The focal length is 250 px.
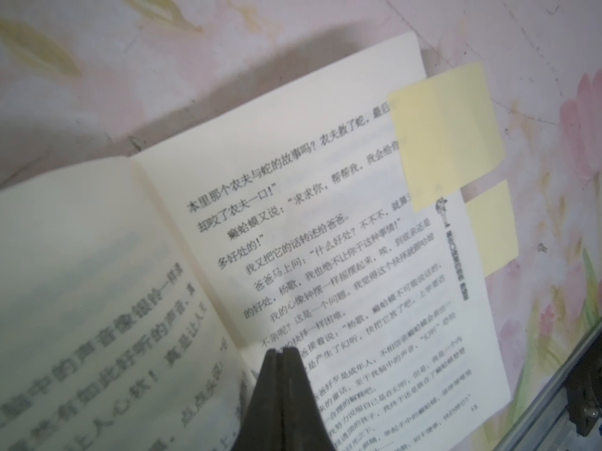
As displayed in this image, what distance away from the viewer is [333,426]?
12.8 cm

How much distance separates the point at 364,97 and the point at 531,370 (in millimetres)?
292

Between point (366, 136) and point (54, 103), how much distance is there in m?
0.116

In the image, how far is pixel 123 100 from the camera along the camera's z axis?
8.8cm

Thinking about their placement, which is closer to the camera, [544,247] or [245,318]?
[245,318]

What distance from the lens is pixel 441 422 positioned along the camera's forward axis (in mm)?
150

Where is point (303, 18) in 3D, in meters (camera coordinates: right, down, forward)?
(0.001, -0.088, 0.114)

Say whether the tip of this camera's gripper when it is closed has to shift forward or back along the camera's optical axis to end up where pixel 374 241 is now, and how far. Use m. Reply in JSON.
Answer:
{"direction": "forward", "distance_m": 0.022}

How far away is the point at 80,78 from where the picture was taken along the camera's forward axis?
0.082m

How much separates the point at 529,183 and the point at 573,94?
0.325ft

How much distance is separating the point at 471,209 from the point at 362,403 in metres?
0.111

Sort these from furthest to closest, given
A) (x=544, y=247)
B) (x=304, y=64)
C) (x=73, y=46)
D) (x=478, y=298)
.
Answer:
(x=544, y=247) > (x=478, y=298) > (x=304, y=64) > (x=73, y=46)

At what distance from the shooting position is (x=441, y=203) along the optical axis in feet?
0.419

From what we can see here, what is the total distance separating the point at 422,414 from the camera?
5.69 inches

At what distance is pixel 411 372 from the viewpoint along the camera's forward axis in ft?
0.453

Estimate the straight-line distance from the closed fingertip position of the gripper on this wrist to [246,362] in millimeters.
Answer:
22

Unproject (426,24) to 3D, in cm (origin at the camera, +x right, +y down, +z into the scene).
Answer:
(7.2, -11.0, 15.1)

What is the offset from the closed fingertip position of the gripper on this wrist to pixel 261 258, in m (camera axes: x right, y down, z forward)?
(-0.010, -0.036, 0.008)

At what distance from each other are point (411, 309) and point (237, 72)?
0.430ft

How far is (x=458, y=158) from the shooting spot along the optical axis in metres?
0.130

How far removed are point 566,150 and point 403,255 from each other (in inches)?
9.40

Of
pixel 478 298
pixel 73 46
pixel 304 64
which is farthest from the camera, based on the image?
pixel 478 298

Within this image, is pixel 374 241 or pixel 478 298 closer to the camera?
pixel 374 241

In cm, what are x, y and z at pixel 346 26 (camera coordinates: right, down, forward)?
(2.2, -9.1, 12.3)

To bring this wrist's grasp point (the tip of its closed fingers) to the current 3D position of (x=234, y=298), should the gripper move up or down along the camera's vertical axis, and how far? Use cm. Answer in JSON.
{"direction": "up", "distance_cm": 2.0}

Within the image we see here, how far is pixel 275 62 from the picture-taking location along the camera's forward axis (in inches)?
4.30

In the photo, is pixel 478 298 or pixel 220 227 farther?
pixel 478 298
